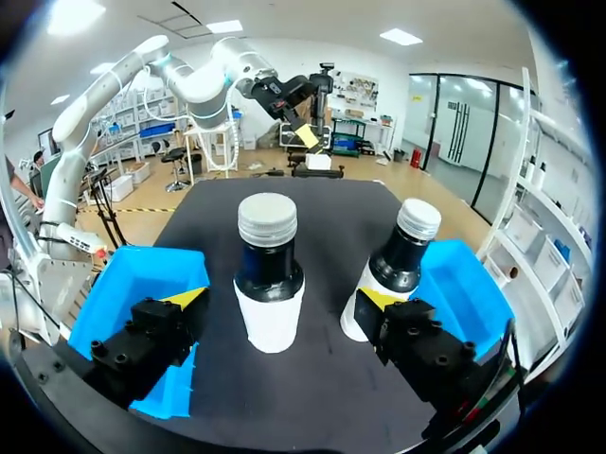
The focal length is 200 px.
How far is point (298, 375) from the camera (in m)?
0.191
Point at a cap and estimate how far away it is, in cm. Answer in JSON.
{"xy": [266, 213], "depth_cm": 12.3}
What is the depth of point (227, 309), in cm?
26.4
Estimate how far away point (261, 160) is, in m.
3.171
